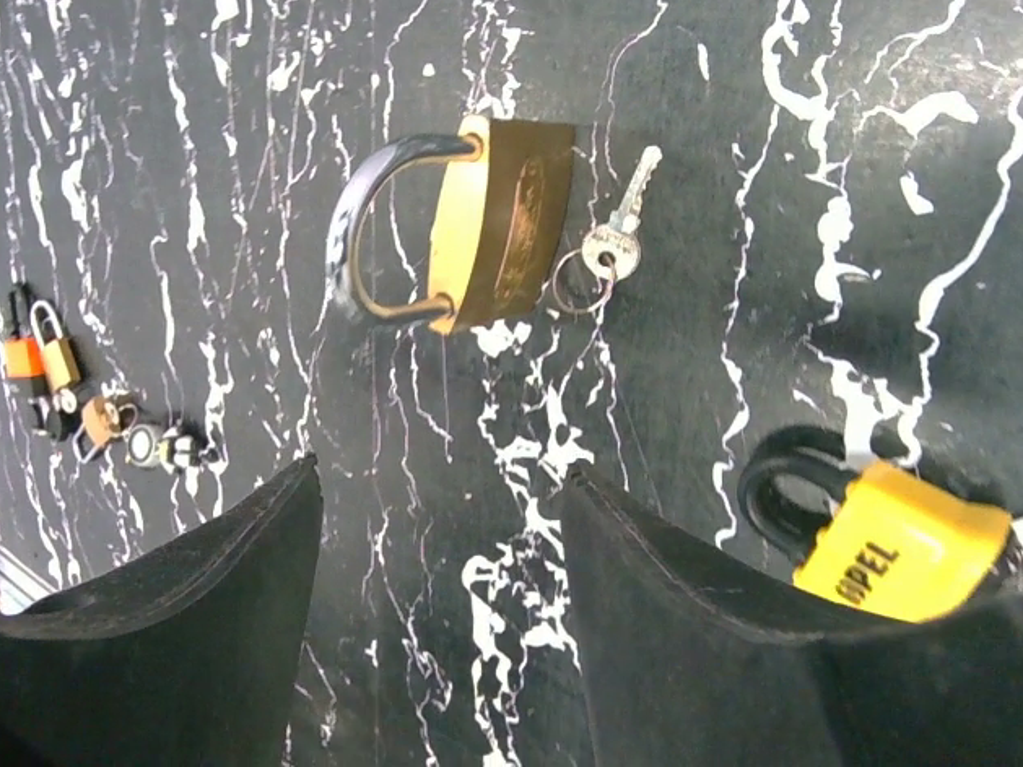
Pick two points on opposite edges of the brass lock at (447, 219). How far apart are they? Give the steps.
Physical size ≈ 6.0 cm
Endpoints: (436, 330), (456, 136)
Size in pixels = sqrt((456 - 436)^2 + (330 - 136)^2) = 195 px
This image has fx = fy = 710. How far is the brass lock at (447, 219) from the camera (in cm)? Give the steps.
Depth = focal length * physical size / size in pixels = 710 * 6.0 / 195 = 21.8 cm
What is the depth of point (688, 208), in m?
0.22
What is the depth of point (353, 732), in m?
0.40
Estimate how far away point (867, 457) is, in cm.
20.5
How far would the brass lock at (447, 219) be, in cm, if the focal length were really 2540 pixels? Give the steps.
Depth = focal length * physical size / size in pixels = 2540 * 6.0 / 195 = 78.2 cm
